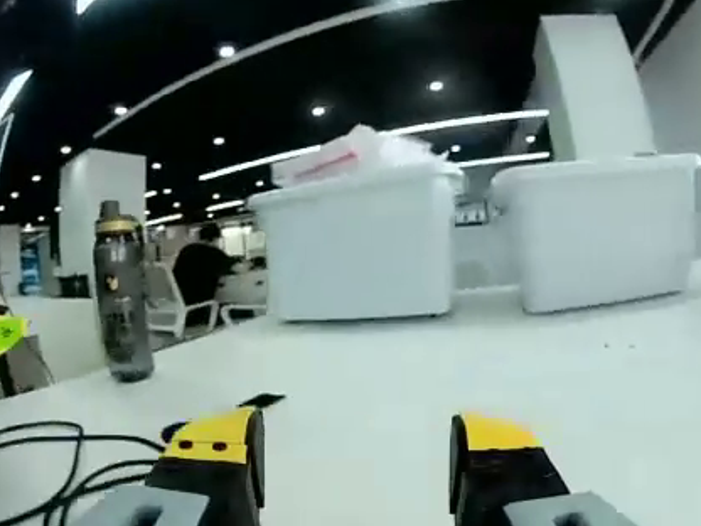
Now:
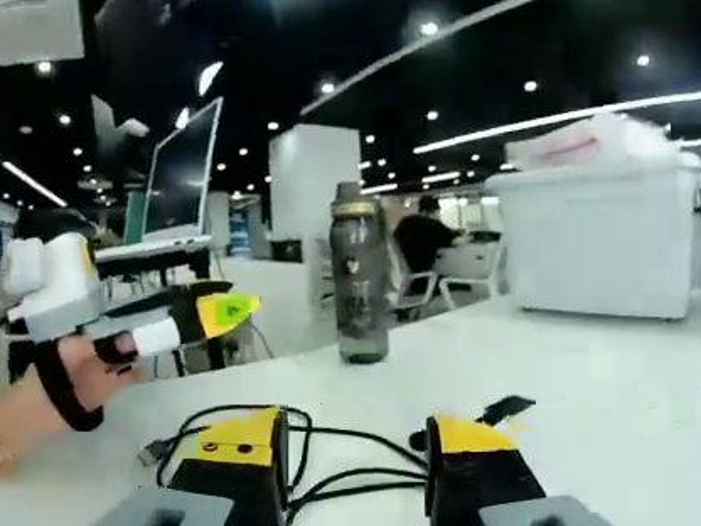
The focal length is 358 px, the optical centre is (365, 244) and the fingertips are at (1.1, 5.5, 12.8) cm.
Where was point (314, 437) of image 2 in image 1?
[85, 444]
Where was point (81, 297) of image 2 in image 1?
out of view
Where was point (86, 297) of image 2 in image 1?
out of view
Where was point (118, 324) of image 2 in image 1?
out of view
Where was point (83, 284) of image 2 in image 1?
out of view
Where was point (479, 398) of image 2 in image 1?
[232, 399]
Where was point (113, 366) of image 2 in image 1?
out of view
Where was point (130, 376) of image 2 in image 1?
out of view
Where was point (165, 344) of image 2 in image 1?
out of view
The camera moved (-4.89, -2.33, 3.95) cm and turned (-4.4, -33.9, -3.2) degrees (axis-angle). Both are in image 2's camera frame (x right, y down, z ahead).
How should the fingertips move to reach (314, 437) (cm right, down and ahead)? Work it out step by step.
In image 1: (85, 444)
Lens distortion: too large to triangulate
Depth: about 27.5 cm
Right of the camera: about -4.4 cm
Down from the camera: about 16.8 cm
From the fingertips = (right, down, depth) - fingertips = (-4.4, 16.8, 27.5) - (1.1, 5.5, 12.8) = (-5.5, 11.3, 14.7) cm
Is that point where the fingertips would close? no
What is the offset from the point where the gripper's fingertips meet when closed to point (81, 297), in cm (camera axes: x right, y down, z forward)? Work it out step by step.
In image 1: out of view, so can't triangulate
Depth: about 18.7 cm
Right of the camera: about -19.6 cm
Down from the camera: about 3.7 cm
From the fingertips = (right, down, depth) - fingertips = (-19.6, 3.7, 18.7) - (1.1, 5.5, 12.8) = (-20.7, -1.8, 5.9) cm
Is that point where the fingertips would close? no
